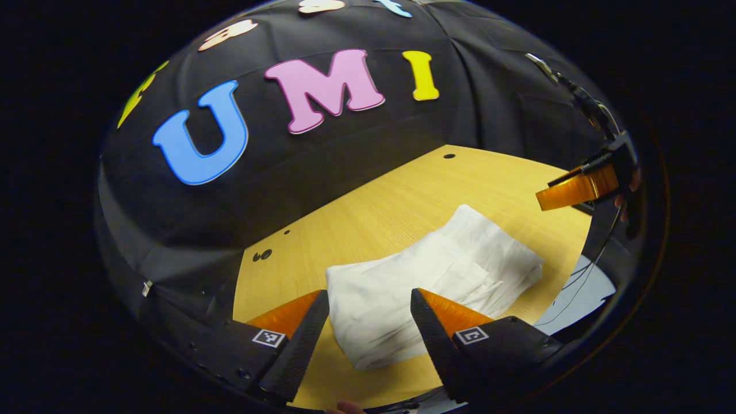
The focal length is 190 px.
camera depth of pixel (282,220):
59.5 centimeters
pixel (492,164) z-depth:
51.5 centimeters
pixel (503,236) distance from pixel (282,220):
63.3 centimeters
